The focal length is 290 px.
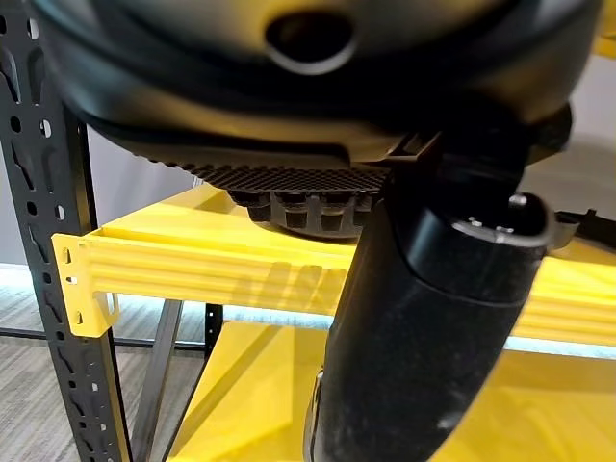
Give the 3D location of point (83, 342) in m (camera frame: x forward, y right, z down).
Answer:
(0.291, -0.241, 0.100)

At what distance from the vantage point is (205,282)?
249 mm

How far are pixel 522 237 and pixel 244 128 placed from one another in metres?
0.06

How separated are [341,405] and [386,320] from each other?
31 mm

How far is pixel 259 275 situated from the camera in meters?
0.24

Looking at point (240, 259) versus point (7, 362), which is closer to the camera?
point (240, 259)

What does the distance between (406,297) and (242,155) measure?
0.05 meters

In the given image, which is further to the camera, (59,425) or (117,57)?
(59,425)

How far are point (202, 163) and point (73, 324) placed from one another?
30.6 cm

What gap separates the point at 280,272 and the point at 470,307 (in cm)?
19.2

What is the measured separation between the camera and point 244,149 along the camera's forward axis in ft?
0.20

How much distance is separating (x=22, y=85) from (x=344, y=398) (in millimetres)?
306

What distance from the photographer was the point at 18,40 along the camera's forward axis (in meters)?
0.20

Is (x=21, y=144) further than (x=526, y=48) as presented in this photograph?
Yes

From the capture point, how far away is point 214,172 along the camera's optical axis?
0.07 m

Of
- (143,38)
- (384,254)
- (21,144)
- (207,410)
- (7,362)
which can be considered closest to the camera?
(143,38)

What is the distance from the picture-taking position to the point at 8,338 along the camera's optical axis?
788mm

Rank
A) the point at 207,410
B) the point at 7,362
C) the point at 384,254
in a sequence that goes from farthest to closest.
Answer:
the point at 7,362, the point at 207,410, the point at 384,254

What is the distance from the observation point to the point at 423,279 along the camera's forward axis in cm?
6.0

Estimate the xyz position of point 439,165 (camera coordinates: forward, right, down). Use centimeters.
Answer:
(5.8, 2.3, -1.6)

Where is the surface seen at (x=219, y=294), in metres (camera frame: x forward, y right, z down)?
(0.253, -0.089, 0.044)

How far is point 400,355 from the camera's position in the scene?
6.6cm

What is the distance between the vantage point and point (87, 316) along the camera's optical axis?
263 millimetres
